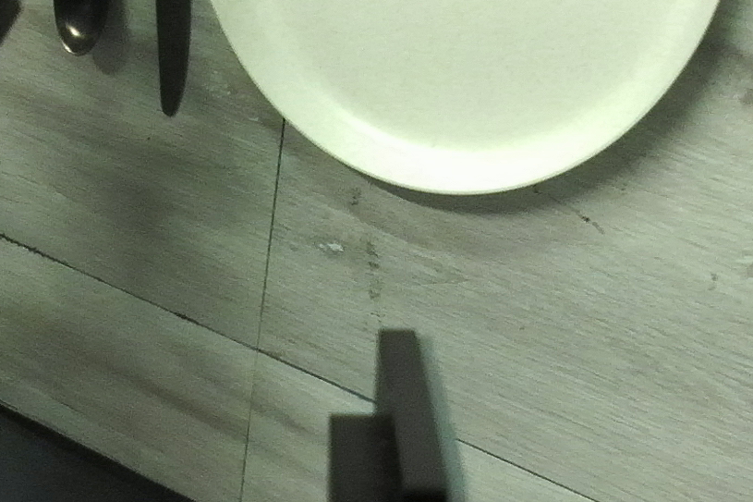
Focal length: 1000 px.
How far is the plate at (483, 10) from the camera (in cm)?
48.3
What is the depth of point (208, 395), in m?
0.693
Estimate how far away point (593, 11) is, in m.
0.436
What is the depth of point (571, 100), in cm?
45.9
